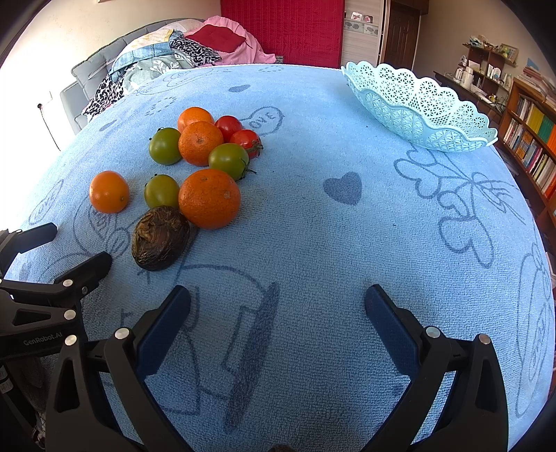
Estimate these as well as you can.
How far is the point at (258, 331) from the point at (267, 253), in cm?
4.6
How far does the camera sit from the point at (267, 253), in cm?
12.7
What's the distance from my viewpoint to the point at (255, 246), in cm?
12.9
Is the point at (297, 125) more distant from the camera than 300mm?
Nope
